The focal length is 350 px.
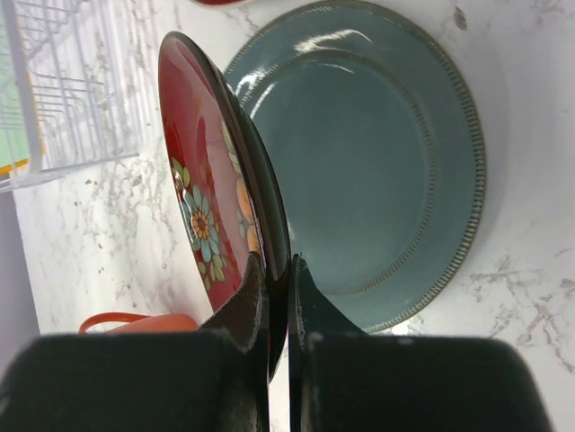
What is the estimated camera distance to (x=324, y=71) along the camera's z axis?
230 millimetres

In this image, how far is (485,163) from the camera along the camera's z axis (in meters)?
0.193

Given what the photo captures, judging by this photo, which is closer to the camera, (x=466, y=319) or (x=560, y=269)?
(x=560, y=269)

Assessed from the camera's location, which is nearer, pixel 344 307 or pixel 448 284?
pixel 448 284

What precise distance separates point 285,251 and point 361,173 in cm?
12.5

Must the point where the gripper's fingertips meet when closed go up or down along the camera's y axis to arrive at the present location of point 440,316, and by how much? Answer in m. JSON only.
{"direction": "down", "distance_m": 0.042}

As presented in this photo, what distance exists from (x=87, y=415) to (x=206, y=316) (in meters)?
0.356

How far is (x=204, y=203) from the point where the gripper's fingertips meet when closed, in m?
0.084

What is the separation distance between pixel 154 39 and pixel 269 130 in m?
0.187

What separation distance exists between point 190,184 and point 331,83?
11.2cm

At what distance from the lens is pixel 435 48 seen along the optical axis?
17.9 cm

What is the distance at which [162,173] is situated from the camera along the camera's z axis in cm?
37.8

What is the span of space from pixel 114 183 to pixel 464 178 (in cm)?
40.8

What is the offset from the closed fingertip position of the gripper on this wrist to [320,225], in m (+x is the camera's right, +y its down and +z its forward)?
(0.027, -0.014, 0.105)

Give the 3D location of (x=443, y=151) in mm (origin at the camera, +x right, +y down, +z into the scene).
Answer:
(85, -35, 190)

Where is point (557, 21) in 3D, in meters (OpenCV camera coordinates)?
(0.129, -0.093, 0.166)

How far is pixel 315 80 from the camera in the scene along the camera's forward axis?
236 millimetres

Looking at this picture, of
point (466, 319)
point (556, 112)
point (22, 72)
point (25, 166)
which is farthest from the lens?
point (25, 166)

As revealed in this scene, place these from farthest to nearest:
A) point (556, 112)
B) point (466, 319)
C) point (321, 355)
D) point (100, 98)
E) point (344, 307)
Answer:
1. point (100, 98)
2. point (344, 307)
3. point (466, 319)
4. point (556, 112)
5. point (321, 355)

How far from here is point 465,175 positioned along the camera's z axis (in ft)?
0.596

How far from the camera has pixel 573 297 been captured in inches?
7.02

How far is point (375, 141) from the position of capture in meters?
0.219

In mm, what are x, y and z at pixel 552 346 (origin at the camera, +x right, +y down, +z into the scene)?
(143, 70, 187)

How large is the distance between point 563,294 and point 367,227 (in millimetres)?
110

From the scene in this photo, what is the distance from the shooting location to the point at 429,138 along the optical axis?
195mm

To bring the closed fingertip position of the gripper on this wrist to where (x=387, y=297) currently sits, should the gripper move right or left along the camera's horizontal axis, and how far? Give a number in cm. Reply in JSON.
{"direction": "right", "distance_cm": 6.6}

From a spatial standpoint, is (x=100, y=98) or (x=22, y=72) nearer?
(x=22, y=72)
